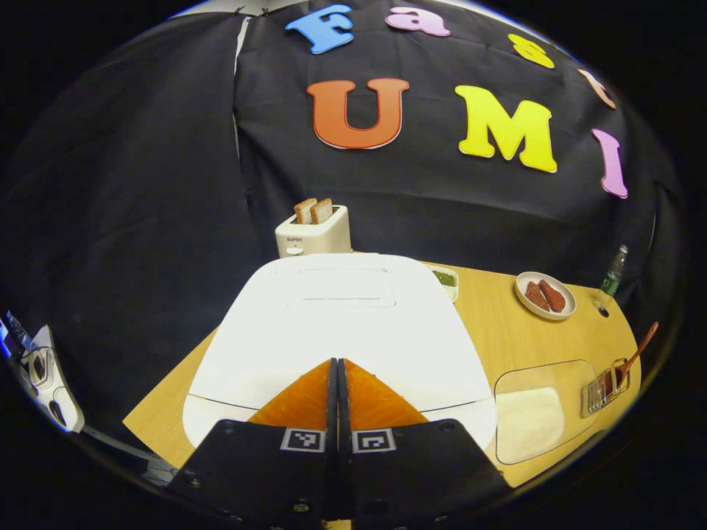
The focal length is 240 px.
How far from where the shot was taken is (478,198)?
2.005 feet

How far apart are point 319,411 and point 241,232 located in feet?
2.550

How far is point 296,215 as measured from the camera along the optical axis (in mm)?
514

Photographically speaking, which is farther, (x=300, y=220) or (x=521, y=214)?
(x=521, y=214)

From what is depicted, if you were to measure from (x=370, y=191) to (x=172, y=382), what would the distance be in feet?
2.369

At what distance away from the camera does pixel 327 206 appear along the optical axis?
0.519 m

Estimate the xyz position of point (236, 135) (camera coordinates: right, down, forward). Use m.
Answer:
(-0.379, -0.491, 0.590)

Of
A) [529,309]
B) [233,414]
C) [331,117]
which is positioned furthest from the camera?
[331,117]

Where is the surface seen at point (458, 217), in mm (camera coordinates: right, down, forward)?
(322, -166, 656)

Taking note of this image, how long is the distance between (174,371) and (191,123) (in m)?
0.723

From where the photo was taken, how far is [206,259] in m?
0.658

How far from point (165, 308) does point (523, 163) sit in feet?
4.093

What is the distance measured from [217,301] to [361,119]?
83.7 centimetres

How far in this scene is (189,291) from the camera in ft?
2.077

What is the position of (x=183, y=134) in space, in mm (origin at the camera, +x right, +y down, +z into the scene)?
(-485, -435, 433)

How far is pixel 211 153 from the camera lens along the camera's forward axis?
1.780ft

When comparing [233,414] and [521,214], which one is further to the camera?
[521,214]

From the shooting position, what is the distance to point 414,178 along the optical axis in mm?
632

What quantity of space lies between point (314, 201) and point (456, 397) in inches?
20.73

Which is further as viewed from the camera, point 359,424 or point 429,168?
point 429,168

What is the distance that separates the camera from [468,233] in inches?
26.37

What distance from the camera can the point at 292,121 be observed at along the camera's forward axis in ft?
1.910

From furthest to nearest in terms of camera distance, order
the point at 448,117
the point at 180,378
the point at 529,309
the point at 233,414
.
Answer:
the point at 448,117 > the point at 529,309 > the point at 180,378 > the point at 233,414
